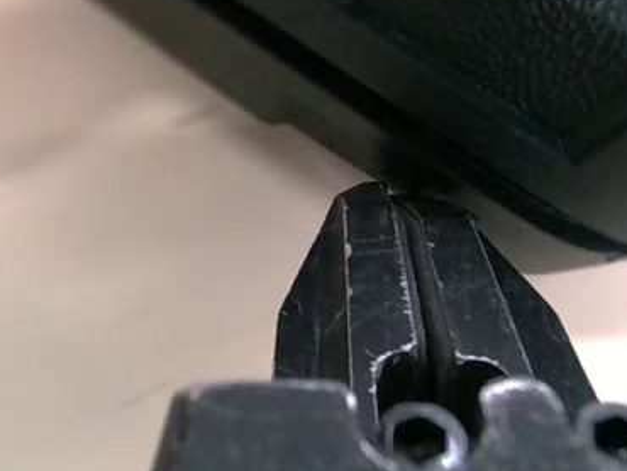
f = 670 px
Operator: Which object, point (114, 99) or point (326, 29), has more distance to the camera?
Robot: point (114, 99)
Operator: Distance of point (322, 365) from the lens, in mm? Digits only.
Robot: 63
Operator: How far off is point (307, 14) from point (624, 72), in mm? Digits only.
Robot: 35
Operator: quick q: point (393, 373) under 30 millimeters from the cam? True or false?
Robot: False
